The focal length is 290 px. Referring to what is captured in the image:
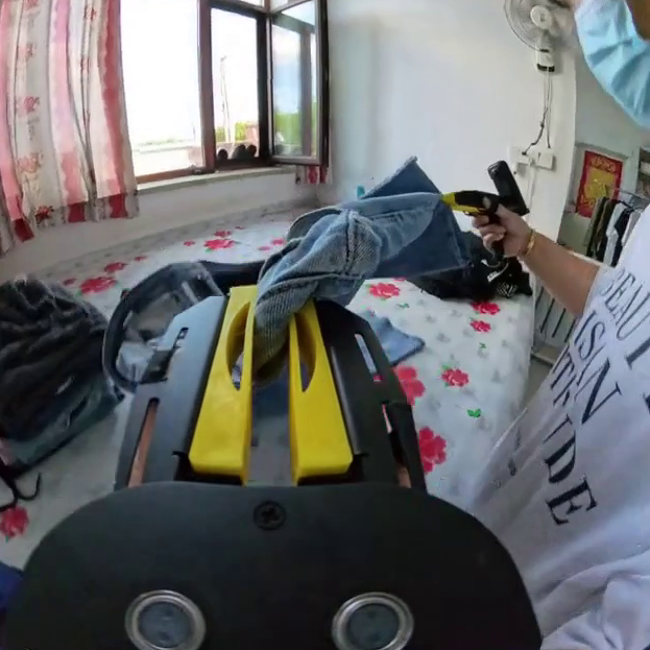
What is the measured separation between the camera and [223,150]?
6.467 feet

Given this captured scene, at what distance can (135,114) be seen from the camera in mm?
1286

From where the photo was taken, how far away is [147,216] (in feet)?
4.844

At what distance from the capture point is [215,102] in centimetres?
171.3

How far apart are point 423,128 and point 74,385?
236.7 cm

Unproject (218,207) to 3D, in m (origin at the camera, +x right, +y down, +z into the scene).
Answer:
(-0.735, -0.823, 1.850)

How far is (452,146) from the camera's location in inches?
67.84

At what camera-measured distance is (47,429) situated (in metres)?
0.386

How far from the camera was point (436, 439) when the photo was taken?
0.584m

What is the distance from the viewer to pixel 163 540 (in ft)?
0.137

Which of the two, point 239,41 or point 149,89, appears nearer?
point 149,89

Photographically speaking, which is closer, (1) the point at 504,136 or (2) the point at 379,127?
(1) the point at 504,136

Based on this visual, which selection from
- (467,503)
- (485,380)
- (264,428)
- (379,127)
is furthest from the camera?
(379,127)

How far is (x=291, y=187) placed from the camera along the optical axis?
7.619 ft

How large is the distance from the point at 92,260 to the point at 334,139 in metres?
2.086

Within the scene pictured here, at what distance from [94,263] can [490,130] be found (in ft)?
8.549

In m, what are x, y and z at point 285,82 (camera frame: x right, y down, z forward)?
(-0.266, -2.059, 1.958)

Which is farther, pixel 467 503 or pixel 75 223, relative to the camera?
pixel 75 223

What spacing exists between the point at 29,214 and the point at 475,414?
1.988 meters

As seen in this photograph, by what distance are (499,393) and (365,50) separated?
8.035ft

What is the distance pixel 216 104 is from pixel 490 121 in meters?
1.996

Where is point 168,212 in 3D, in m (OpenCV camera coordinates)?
(-0.972, -0.699, 1.571)

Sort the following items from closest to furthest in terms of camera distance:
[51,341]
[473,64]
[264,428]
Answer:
[51,341], [264,428], [473,64]
